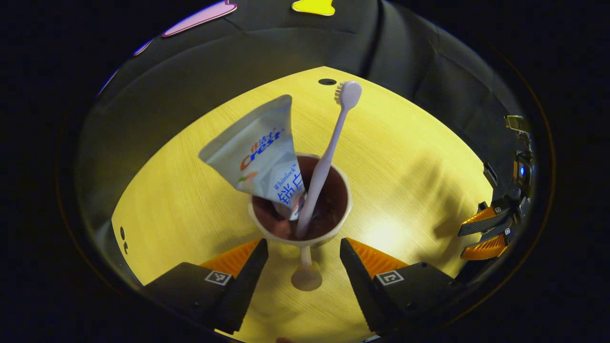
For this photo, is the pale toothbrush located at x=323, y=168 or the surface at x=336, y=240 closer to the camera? the pale toothbrush located at x=323, y=168
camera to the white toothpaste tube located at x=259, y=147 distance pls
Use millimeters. around 74 mm
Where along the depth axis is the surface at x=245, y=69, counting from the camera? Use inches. around 10.5 in
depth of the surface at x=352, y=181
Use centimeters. around 22.6 cm
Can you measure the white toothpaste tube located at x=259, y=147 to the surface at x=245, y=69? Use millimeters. around 358 mm
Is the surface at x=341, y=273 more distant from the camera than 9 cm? yes
